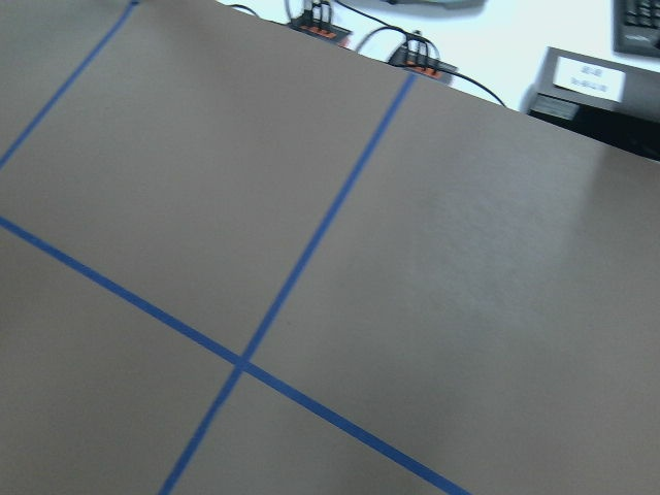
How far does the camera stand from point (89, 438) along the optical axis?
455 mm

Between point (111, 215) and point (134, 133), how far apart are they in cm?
11.2

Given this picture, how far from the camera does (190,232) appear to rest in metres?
0.532

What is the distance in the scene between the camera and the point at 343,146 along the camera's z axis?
560 mm

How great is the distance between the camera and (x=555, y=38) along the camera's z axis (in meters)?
0.715

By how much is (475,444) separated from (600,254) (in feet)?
0.765

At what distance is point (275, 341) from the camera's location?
1.571 ft

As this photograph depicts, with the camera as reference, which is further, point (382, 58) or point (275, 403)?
point (382, 58)

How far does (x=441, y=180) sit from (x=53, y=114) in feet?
1.624

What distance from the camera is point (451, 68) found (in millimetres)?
706

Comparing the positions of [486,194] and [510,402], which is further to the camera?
[486,194]

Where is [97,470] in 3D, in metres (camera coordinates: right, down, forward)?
(-0.218, 0.211, 0.444)

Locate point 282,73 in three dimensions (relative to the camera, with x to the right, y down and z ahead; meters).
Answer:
(-0.062, -0.220, 0.608)

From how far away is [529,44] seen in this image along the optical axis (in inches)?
28.11

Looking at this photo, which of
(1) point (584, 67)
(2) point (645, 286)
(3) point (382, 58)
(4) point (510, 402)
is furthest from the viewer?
(3) point (382, 58)

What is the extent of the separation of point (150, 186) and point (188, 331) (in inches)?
7.27

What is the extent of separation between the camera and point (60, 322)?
0.502 m

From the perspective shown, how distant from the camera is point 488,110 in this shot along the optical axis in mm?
565

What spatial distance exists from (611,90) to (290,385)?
53.5 centimetres

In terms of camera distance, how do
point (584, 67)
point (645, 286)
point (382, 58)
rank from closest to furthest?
point (645, 286)
point (584, 67)
point (382, 58)

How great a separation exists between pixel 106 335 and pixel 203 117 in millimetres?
281

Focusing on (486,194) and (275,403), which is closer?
(275,403)

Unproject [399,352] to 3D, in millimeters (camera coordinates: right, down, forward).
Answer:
(68, 104, 466)
